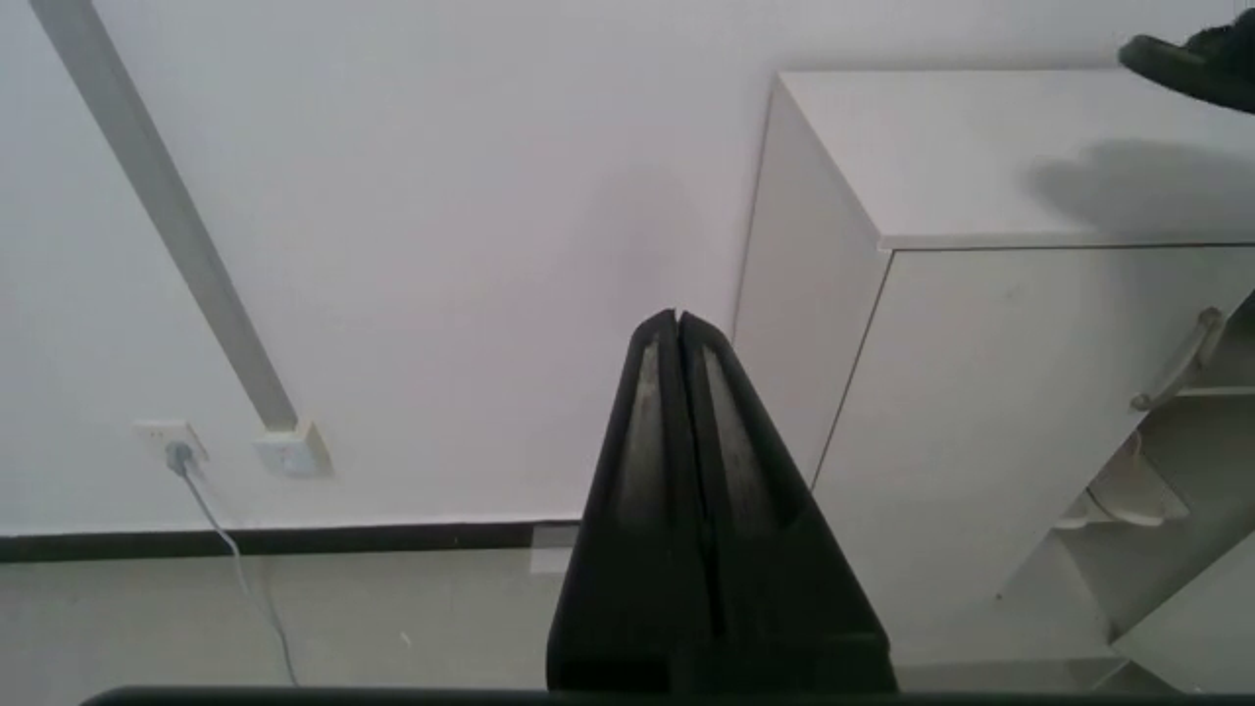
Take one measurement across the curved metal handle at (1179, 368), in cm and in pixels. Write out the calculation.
Physical span ~ 9.5 cm
Edges: (1147, 411), (1223, 313)
Span in the image = sqrt((1223 - 1147)**2 + (411 - 313)**2) = 124 px
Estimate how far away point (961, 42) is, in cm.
60.5
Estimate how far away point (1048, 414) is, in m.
0.502
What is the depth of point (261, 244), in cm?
69.3
